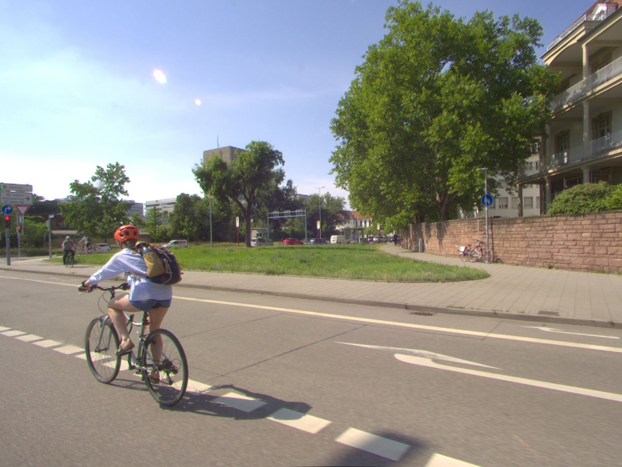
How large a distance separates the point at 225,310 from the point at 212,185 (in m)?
32.2

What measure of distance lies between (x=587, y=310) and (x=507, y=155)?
17035 millimetres

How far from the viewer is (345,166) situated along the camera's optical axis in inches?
1753

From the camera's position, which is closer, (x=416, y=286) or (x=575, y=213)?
(x=416, y=286)

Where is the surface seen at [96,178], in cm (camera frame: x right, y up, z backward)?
(-3907, 972, -7258)

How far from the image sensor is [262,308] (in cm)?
901

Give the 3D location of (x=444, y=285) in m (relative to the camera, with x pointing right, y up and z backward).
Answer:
(4.10, -1.55, -11.45)

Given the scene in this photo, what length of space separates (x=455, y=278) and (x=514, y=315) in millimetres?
4829

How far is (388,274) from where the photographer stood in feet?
43.4

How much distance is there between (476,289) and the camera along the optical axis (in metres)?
10.6

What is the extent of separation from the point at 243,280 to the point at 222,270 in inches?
137

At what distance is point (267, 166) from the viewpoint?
3949 centimetres

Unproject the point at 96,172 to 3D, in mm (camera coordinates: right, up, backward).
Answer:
(-39630, 10896, -73635)

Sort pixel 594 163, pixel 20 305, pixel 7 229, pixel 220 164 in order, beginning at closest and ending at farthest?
pixel 20 305
pixel 594 163
pixel 220 164
pixel 7 229

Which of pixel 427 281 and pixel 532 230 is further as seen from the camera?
pixel 532 230

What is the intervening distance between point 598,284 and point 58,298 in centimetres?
1567

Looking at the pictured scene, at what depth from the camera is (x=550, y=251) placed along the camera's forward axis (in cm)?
1553

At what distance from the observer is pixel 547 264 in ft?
51.3

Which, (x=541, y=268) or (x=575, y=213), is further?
(x=541, y=268)

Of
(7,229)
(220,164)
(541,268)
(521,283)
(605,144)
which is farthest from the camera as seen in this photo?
(7,229)

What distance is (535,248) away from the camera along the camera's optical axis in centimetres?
1626

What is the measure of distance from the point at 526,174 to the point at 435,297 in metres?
29.3

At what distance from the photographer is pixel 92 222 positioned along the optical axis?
217 feet
